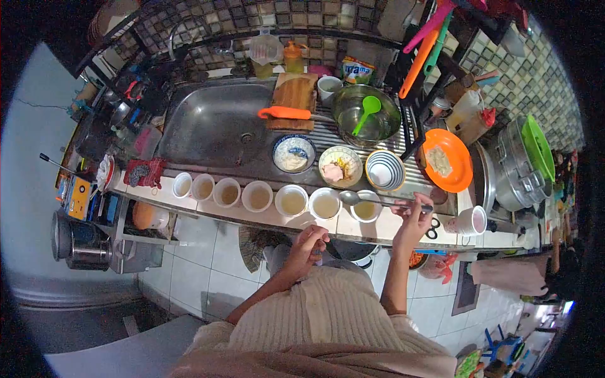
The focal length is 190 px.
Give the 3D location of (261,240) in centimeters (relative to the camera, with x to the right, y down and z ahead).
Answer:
(-23.6, 32.4, 132.4)

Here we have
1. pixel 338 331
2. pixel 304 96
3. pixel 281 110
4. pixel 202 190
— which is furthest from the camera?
pixel 304 96

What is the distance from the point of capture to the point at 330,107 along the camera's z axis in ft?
1.728

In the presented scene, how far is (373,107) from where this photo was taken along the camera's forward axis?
0.508 metres

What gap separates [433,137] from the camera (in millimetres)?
488

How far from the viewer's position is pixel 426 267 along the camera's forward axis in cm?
113.1

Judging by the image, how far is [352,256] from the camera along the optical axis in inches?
42.28

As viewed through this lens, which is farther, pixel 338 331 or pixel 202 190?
pixel 202 190

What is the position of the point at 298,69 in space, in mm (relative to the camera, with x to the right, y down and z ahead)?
(14, -449, 590)

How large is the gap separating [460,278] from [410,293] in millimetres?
558

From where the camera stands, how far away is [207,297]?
1260 mm

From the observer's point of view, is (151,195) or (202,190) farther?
(151,195)

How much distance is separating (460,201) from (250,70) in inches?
35.04

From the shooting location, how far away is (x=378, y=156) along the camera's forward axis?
1.584 feet

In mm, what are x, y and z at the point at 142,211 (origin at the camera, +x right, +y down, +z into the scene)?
(-1130, 121, 1105)

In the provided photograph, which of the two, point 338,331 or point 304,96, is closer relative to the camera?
point 338,331

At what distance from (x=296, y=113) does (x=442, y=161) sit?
49.0 cm

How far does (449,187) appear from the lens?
1.543 ft

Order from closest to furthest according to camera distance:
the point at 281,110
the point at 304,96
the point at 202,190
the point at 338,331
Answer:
the point at 338,331 → the point at 281,110 → the point at 202,190 → the point at 304,96

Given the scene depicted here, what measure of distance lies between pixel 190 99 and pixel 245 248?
105.8 centimetres

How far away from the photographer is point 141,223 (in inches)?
42.32

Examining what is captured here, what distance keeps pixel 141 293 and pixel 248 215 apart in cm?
172.1

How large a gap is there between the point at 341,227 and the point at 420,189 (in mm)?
273
